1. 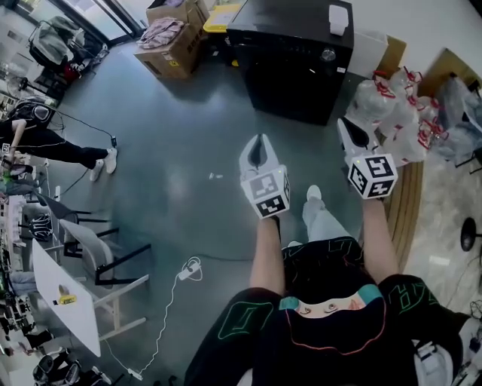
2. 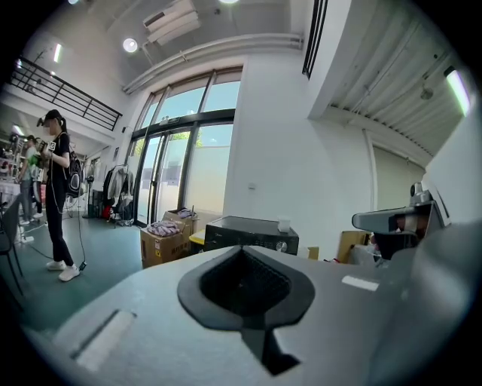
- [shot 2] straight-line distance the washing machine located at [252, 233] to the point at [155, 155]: 9.4 feet
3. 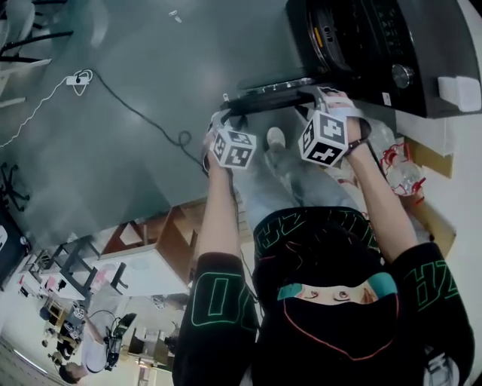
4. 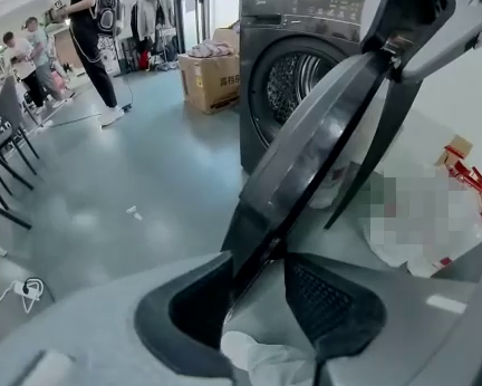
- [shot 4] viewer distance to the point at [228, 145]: 3.7 feet
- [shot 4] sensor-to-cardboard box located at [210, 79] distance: 3.8 feet
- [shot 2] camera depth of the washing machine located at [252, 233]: 2.1 feet
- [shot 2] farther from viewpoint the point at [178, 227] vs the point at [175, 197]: The point at [175, 197]
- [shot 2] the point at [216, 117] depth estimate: 6.3 feet
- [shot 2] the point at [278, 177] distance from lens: 4.8 feet
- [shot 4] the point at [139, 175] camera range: 3.1 feet
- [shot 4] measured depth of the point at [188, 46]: 7.4 feet
